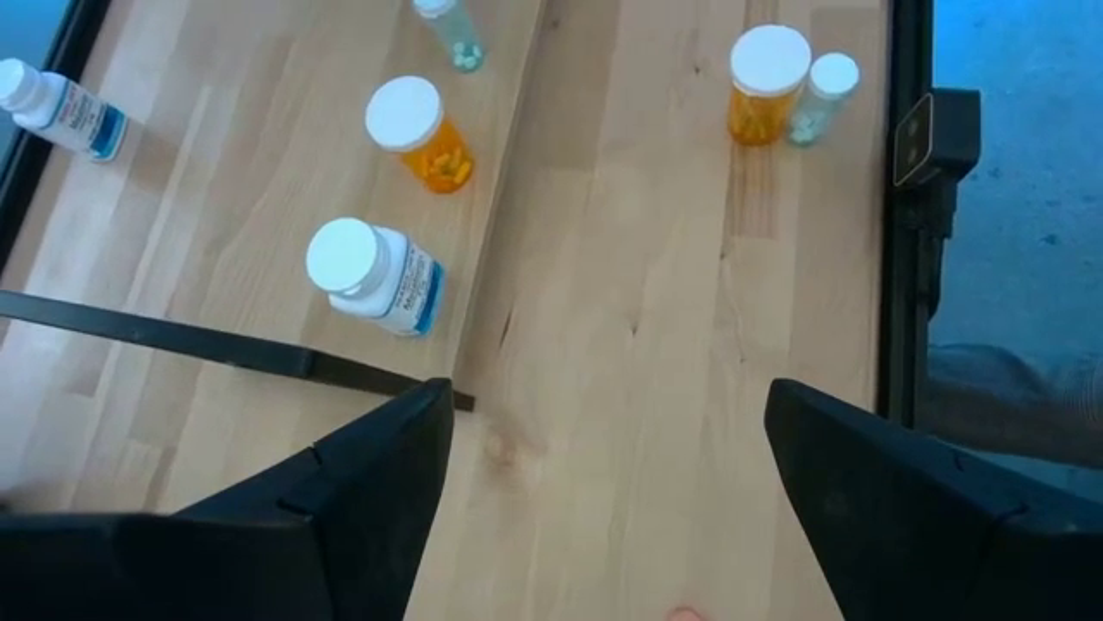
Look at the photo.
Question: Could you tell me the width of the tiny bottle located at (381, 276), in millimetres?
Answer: 49 millimetres

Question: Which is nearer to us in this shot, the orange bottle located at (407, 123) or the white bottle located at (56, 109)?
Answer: the orange bottle

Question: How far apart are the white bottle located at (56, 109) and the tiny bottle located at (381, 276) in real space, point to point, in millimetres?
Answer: 393 millimetres

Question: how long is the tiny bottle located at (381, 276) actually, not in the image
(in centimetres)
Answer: 8.3 centimetres

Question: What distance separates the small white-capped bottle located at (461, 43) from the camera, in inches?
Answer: 14.7 inches

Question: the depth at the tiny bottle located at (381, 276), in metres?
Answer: 0.287 metres

